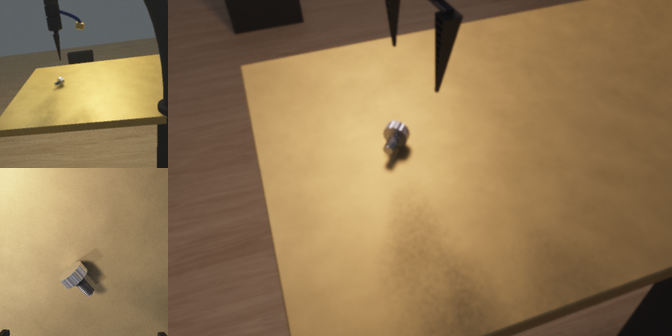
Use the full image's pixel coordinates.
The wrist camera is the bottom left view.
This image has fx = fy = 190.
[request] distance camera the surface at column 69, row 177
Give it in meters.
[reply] Approximately 0.228 m.
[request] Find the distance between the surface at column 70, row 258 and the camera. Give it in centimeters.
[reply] It's about 26.5 cm away.
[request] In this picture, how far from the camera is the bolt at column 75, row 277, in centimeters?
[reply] Close to 23.5 cm.
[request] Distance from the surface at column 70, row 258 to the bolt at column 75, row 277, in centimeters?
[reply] It comes to 3.9 cm.
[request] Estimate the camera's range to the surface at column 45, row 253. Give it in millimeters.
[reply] I'd say 265 mm.
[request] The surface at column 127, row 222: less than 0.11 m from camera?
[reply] no
